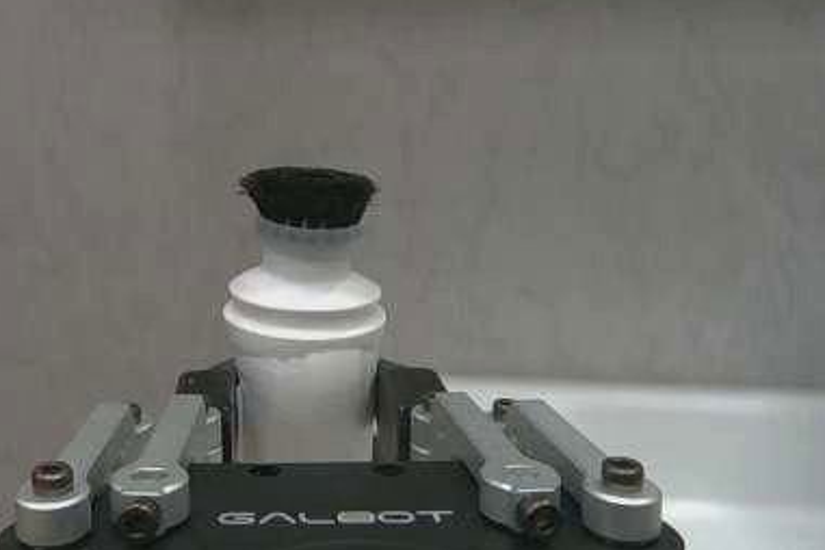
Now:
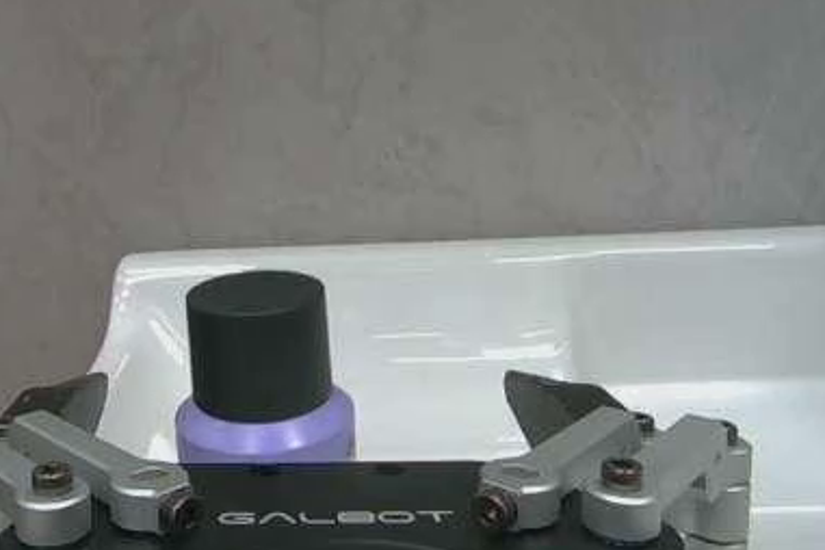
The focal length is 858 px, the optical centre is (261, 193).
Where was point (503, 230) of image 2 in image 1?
[535, 376]
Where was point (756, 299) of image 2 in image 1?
[721, 445]
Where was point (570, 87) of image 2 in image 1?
[591, 276]
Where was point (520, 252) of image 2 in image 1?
[547, 394]
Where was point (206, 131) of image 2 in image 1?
hidden
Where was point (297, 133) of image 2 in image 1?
[388, 292]
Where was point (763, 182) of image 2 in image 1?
[731, 356]
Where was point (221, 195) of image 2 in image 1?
hidden
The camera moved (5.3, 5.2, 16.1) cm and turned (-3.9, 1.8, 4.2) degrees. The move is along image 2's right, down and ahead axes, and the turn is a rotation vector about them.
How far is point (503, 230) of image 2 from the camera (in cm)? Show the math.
Match in image 1: (535, 376)
Lens distortion: small
Corrected for the turn = (535, 376) rotated by (3.9, -1.8, -4.2) degrees = (513, 295)
Shift in y = 295 − 230 = 65 px
Pixels from centre = 295 − 193 = 102 px
Depth = (focal length × move down − pixels from centre × move ahead) / shift = (858 × 5.2 − 102 × 16.1) / 65 = (4461.6 − 1642.2) / 65 = 2819.4 / 65 = 43.4 cm
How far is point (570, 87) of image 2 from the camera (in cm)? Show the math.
Match in image 1: (591, 276)
Lens distortion: small
Corrected for the turn = (591, 276) rotated by (3.9, -1.8, -4.2) degrees = (562, 194)
Shift in y = 194 − 87 = 107 px
Pixels from centre = 194 − 193 = 1 px
Depth = (focal length × move down − pixels from centre × move ahead) / shift = (858 × 5.2 − 1 × 16.1) / 107 = (4461.6 − 16.1) / 107 = 4445.5 / 107 = 41.5 cm
